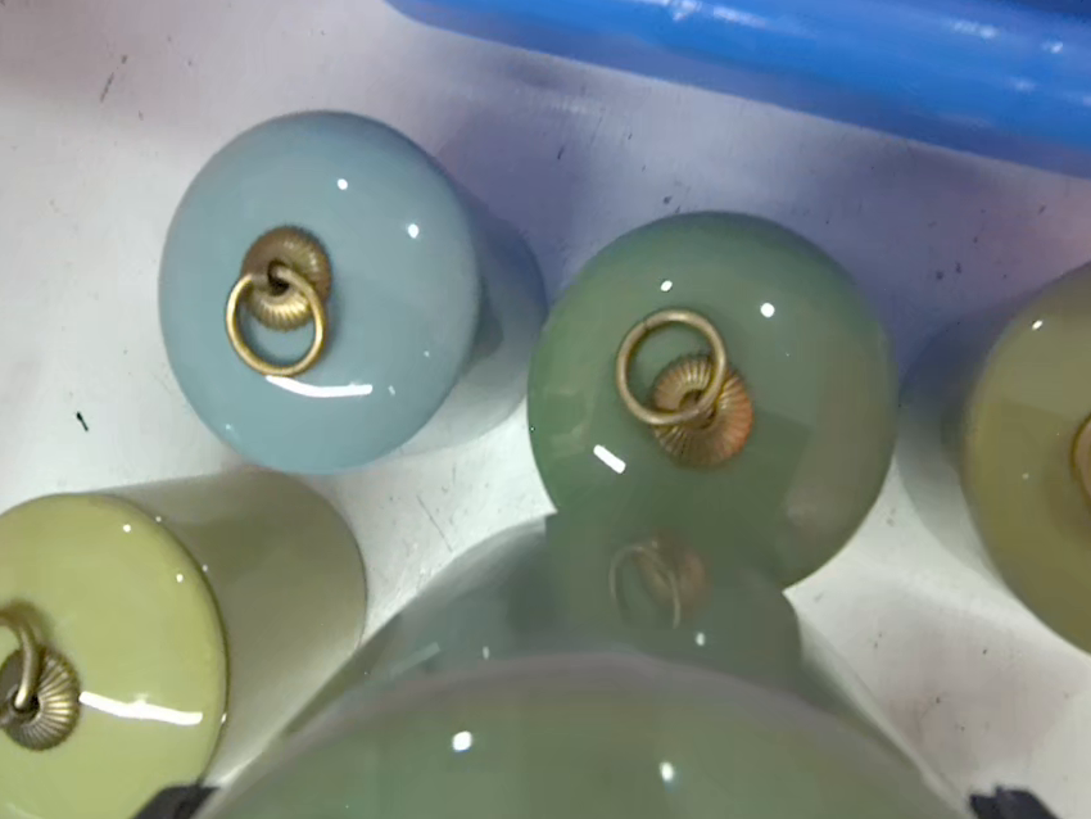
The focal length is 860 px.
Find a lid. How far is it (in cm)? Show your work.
Pixel: (306, 387)
Edge pixels: (159, 292), (479, 292)
Size in the image = 479 − 159 = 320 px
Actual size ≈ 7.7 cm
Depth = focal length × actual size ÷ size in the image = 860 × 7.7 ÷ 320 = 20.7 cm
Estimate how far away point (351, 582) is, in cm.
28.0
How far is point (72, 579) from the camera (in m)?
0.209
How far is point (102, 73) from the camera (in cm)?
31.6
